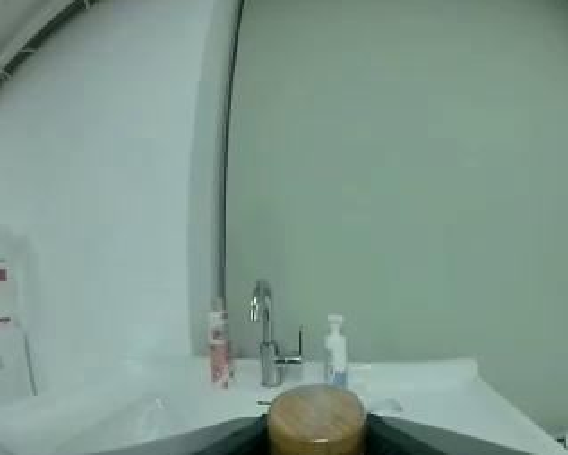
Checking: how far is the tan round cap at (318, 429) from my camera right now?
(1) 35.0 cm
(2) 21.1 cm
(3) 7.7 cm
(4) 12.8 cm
3

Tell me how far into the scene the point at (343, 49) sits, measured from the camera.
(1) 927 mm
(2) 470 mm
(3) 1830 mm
1

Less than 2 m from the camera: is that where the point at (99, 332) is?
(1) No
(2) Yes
2

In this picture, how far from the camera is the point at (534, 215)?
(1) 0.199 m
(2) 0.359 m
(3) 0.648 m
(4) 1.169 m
3

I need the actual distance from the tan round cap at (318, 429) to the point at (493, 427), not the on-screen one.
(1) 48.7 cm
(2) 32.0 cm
1

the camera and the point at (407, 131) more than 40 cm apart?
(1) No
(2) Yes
2

